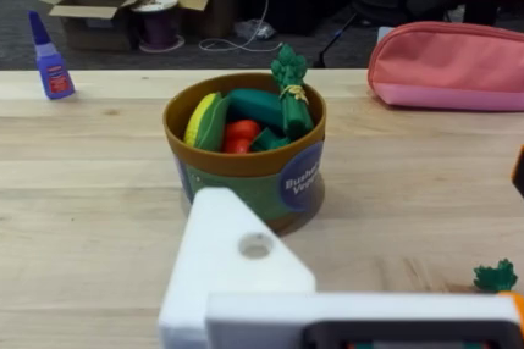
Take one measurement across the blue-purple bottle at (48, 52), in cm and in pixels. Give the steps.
Physical size: about 10.9 cm
Opposite edges: (37, 14), (61, 97)
Size in pixels = sqrt((61 - 37)^2 + (97 - 14)^2) = 86 px
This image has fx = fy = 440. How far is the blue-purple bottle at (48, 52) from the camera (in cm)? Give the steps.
Distance from the camera = focal length * physical size / size in pixels = 440 * 10.9 / 86 = 55.8 cm
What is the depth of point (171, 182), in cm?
45.2
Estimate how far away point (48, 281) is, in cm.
35.0
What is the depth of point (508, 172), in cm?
46.3
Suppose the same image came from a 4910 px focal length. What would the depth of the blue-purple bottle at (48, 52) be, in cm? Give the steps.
Distance from the camera = focal length * physical size / size in pixels = 4910 * 10.9 / 86 = 622.3 cm
